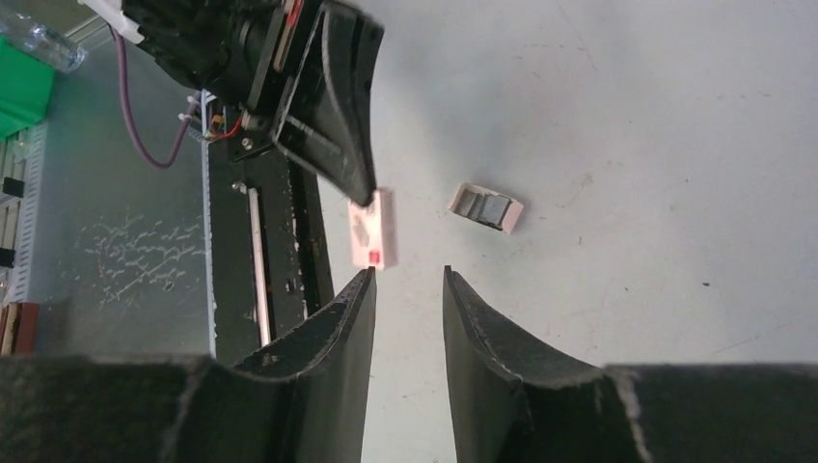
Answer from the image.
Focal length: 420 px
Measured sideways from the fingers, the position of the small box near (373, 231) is 2.5 centimeters left.
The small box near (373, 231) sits 28.4 centimeters from the camera.
